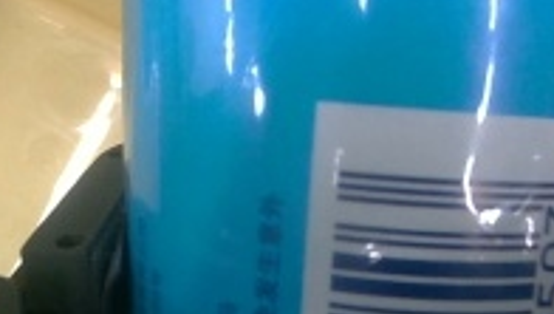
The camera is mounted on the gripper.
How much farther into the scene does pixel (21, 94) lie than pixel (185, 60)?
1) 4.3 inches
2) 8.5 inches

2)

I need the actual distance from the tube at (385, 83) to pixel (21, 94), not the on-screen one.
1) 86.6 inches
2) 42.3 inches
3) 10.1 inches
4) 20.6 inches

3)

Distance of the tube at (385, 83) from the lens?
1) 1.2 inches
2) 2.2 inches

2)

